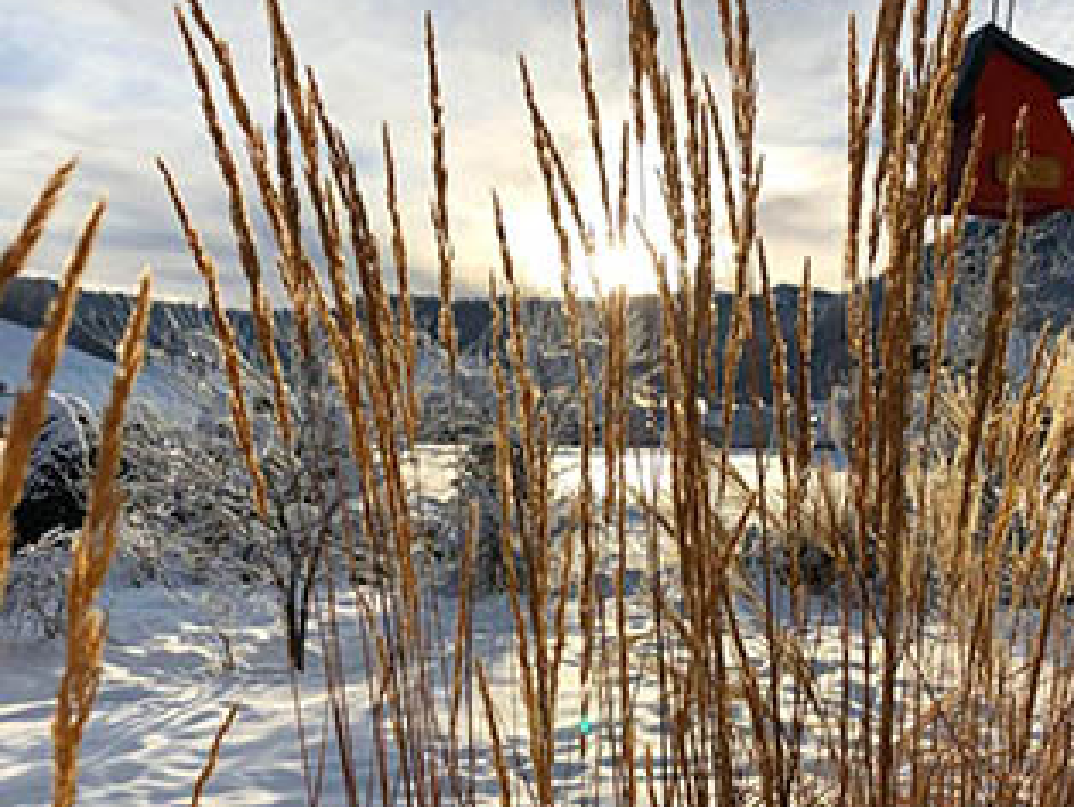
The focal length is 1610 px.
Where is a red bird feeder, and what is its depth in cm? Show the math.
Location: (1000, 107)
Edges: (993, 25), (1038, 217)
Size in the image = √((1038 - 993)² + (217 - 25)²) = 197 px
Physical size ≈ 23.5 cm
Distance from the camera = focal length · physical size / size in the image = 1610 · 23.5 / 197 = 192.1 cm
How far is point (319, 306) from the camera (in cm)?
85.2
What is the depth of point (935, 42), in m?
0.860
